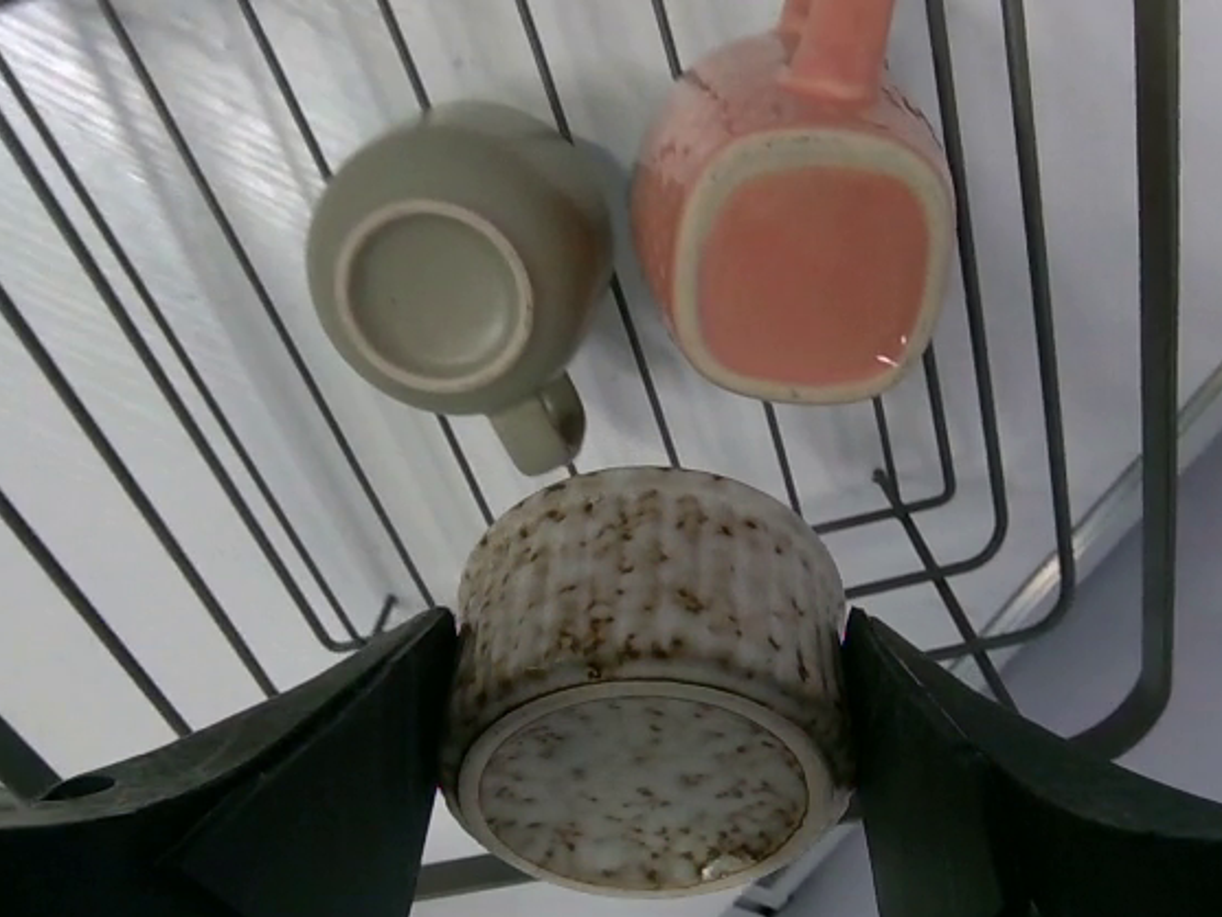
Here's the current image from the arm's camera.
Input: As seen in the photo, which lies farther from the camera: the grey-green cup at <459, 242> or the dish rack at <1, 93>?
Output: The dish rack.
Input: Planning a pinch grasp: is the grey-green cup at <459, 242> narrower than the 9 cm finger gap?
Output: Yes.
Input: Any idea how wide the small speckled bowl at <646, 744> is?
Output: 5.5 cm.
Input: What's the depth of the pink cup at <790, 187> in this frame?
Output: 12.9 cm.
